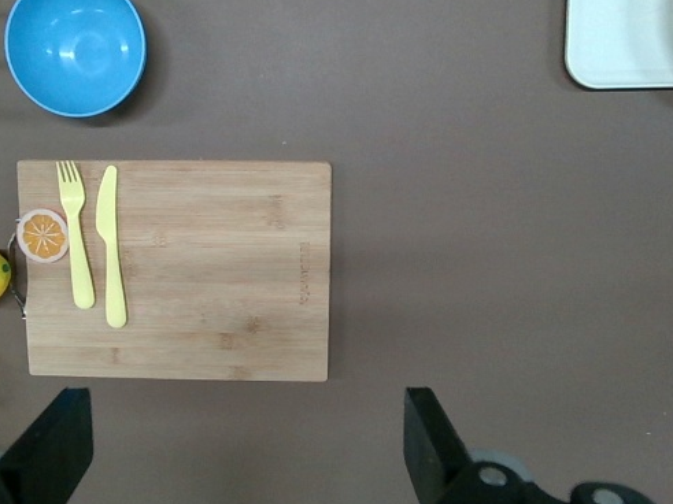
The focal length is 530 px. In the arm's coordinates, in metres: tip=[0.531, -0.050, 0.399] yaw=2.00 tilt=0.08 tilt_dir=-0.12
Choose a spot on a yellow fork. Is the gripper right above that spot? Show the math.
Yellow fork: at (74, 234)
Spot straight below the gripper: (287, 200)
Gap right in the image ≈ -0.225 m
Gap up in the image ≈ -0.032 m
Image right, in the arm's axes = (cos(yaw), sin(yaw)) = (cos(2.00), sin(2.00)) = (-0.416, 0.909)
Image up, in the arm's axes = (-sin(yaw), cos(yaw)) = (-0.909, -0.416)
Move = gap right · image right + gap up · image up = -0.225 · (-0.416, 0.909) + (-0.032) · (-0.909, -0.416) = (0.123, -0.191) m
Target = tip + move = (0.531, -0.050) + (0.123, -0.191) = (0.654, -0.241) m
Distance to move = √(0.123² + (-0.191)²) = 0.227 m
Lined up (within 0.02 m)? 0.227 ≥ 0.02, so no
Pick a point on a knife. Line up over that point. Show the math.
Knife: at (111, 245)
Spot straight below the gripper: (287, 200)
Gap right in the image ≈ -0.187 m
Gap up in the image ≈ -0.045 m
Image right, in the arm's axes = (cos(yaw), sin(yaw)) = (cos(2.00), sin(2.00)) = (-0.416, 0.909)
Image up, in the arm's axes = (-sin(yaw), cos(yaw)) = (-0.909, -0.416)
Move = gap right · image right + gap up · image up = -0.187 · (-0.416, 0.909) + (-0.045) · (-0.909, -0.416) = (0.119, -0.151) m
Target = tip + move = (0.531, -0.050) + (0.119, -0.151) = (0.650, -0.201) m
Distance to move = √(0.119² + (-0.151)²) = 0.192 m
Lined up already (within 0.02 m)? 0.192 ≥ 0.02, so no
